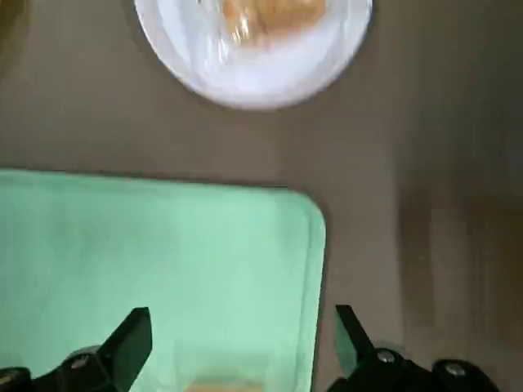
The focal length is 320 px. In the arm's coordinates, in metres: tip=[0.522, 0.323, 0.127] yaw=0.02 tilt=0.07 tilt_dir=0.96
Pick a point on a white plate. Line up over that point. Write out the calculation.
White plate: pixel (273, 83)
Spot straight below the gripper: (247, 252)
Error right in the picture ≈ 0.024 m
Error up in the picture ≈ 0.143 m
Picture right, in the arm's axes = (cos(yaw), sin(yaw)) = (cos(0.02), sin(0.02)) = (1.000, 0.020)
Picture up, in the arm's axes = (-sin(yaw), cos(yaw)) = (-0.020, 1.000)
Move = error right × picture right + error up × picture up = 0.024 × (1.000, 0.020) + 0.143 × (-0.020, 1.000) = (0.021, 0.143) m
Target = tip + move = (0.522, 0.323) + (0.021, 0.143) = (0.543, 0.466) m
Length of the move = √(0.021² + 0.143²) = 0.145 m
Already lined up (within 0.02 m)? 0.145 ≥ 0.02, so no
